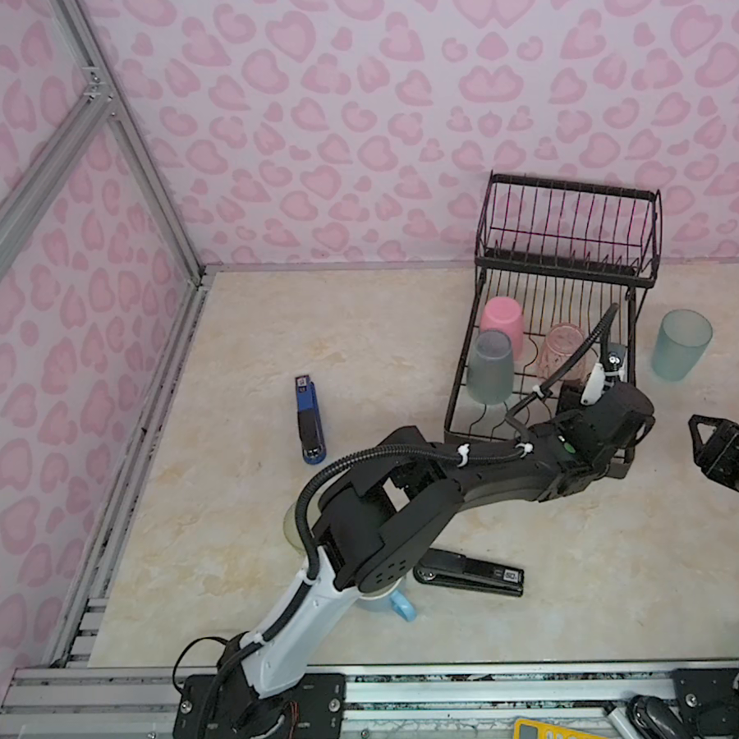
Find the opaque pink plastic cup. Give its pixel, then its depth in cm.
(504, 314), 99.0 cm
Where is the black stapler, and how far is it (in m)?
(433, 565), 0.806 m
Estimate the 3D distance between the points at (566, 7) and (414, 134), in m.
0.308
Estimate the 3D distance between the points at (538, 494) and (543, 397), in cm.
13.9
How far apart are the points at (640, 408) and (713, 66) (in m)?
0.582
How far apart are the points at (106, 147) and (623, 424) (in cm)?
89.2
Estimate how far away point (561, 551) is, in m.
0.871
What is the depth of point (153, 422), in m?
1.041
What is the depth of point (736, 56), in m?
0.950
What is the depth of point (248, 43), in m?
0.922
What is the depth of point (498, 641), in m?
0.801
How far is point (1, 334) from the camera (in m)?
0.767
